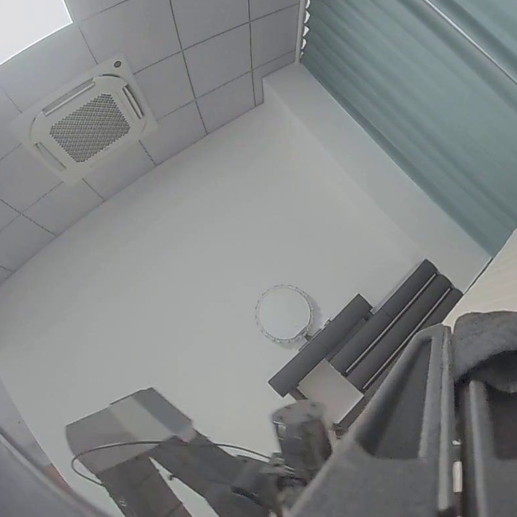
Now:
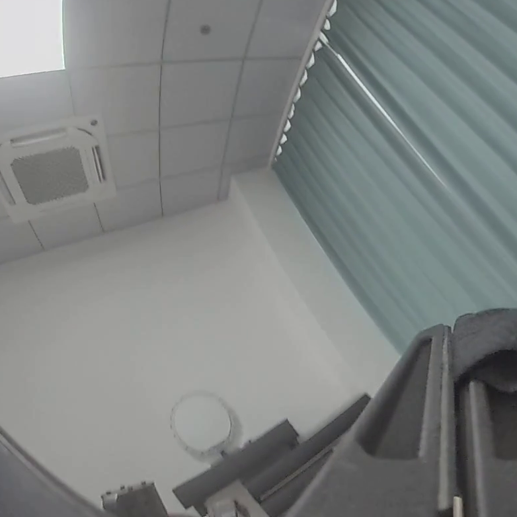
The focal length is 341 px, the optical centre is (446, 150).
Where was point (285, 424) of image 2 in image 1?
[358, 298]
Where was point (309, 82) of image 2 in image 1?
out of view
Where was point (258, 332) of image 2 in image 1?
[319, 219]
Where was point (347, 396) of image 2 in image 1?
[410, 264]
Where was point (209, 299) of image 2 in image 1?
[268, 198]
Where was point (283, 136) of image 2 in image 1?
[305, 27]
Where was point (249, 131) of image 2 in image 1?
[270, 31]
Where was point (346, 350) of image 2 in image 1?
[403, 220]
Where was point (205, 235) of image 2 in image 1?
[251, 140]
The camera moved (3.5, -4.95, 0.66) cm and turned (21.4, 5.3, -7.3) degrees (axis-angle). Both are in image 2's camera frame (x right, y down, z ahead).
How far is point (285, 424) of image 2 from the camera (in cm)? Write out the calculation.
Same point in image 1: (358, 298)
Lens distortion: too large to triangulate
Depth by eye: about 189.6 cm
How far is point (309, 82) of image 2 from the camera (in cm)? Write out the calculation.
Same point in image 1: out of view, so can't triangulate
Depth by eye: about 277.8 cm
